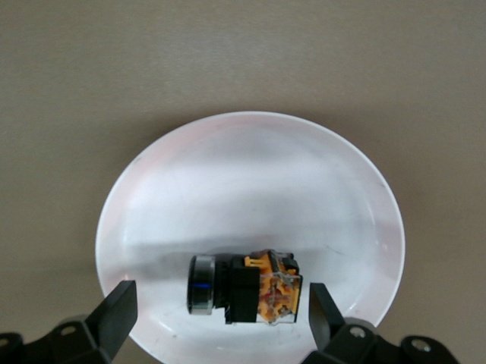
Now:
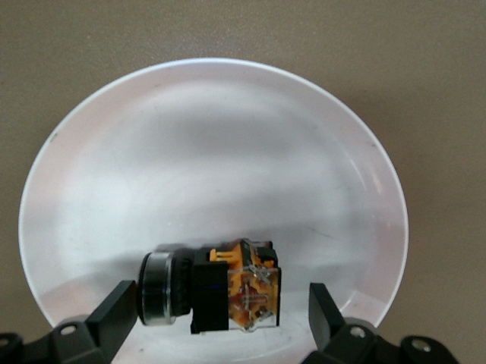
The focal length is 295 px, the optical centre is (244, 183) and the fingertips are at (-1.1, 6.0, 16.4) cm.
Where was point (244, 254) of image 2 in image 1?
[272, 262]
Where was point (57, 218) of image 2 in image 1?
[123, 220]
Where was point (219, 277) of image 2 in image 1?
[253, 279]
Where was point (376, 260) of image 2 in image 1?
[377, 274]
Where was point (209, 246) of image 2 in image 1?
[242, 253]
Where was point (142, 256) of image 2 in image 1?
[188, 257]
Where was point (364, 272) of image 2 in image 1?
[366, 284]
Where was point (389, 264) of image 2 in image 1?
[387, 278]
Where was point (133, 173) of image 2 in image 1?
[187, 190]
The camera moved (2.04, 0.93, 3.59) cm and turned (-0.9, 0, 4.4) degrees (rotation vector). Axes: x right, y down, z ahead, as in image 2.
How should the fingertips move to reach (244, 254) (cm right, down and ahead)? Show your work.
Match in image 1: (272, 262)
Lens distortion: small
With the camera's turn undone = (272, 262) rotated by (0.9, 0, -4.4) degrees = (278, 255)
Parallax in x = 278 - 244 = 34 px
Pixels from centre = 278 - 244 = 34 px
Depth = (focal length * move right - pixels from centre * move ahead) / parallax = (295 * 2.04 - 34 * 3.59) / 34 = (601.8 - 122.06) / 34 = 479.74 / 34 = 14.1 cm
Right of the camera = (x - centre x) * depth / focal length = (244 - 244) * 14.1 / 295 = 0.0 cm
Down from the camera = (y - centre y) * depth / focal length = (254 - 183) * 14.1 / 295 = 3.4 cm
From the fingertips = (right, down, depth) - fingertips = (0.0, 3.4, 14.1) - (-1.1, 6.0, 16.4) = (1.1, -2.6, -2.3) cm
Between the fingers? no
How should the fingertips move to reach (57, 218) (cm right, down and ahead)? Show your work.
Match in image 1: (123, 220)
Lens distortion: small
With the camera's turn undone = (123, 220) rotated by (0.9, 0, -4.4) degrees = (126, 224)
Parallax in x = 126 - 57 = 69 px
Pixels from centre = 126 - 244 = -118 px
Depth = (focal length * move right - pixels from centre * move ahead) / parallax = (295 * 2.04 - (-118) * 3.59) / 69 = (601.8 - (-423.62)) / 69 = 1025.42 / 69 = 14.9 cm
Right of the camera: about -9.6 cm
Down from the camera: about 1.8 cm
From the fingertips = (right, down, depth) - fingertips = (-9.6, 1.8, 14.9) - (-1.1, 6.0, 16.4) = (-8.5, -4.2, -1.5) cm
Between the fingers? no
